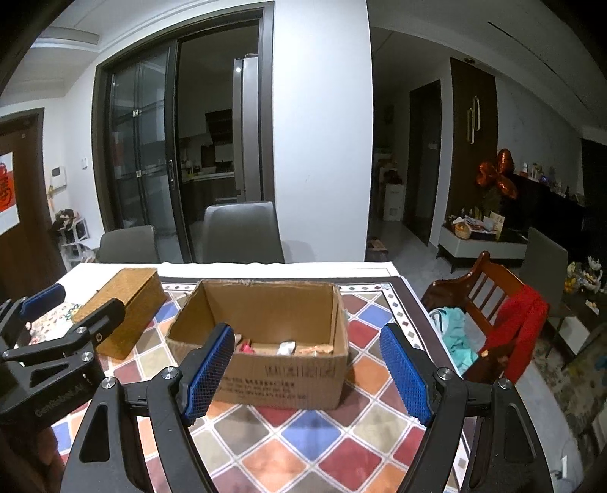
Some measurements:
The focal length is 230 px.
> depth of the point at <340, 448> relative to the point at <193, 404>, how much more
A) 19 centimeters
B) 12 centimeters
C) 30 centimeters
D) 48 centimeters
A)
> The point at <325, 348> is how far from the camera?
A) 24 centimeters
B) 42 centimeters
B)
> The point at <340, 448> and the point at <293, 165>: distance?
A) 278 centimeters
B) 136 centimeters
B)
